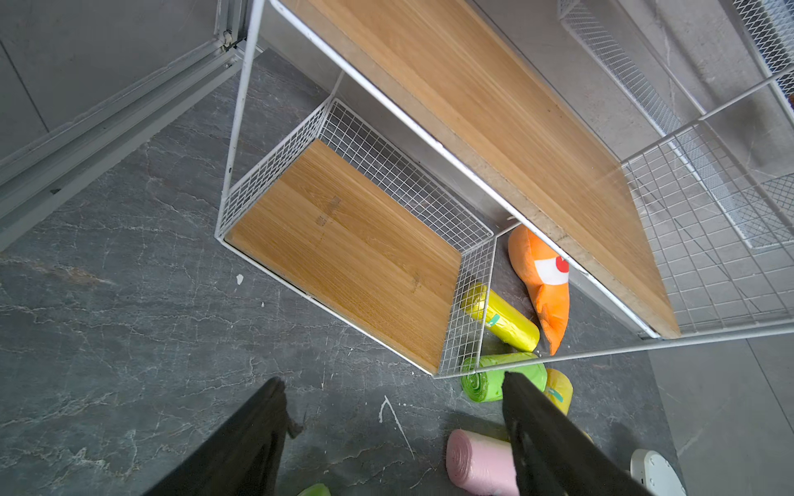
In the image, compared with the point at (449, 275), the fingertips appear lower.
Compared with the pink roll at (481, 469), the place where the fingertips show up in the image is higher.
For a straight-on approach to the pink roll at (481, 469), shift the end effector 91 mm to the right and 256 mm down.
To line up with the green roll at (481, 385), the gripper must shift right.
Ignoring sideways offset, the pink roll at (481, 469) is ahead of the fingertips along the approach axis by 99 mm.
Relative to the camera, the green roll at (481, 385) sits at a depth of 353 mm.
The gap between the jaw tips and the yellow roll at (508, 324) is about 378 mm.
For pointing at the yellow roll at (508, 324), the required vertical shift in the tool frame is down.
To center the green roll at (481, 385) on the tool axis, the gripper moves 108 mm to the right and 228 mm down.
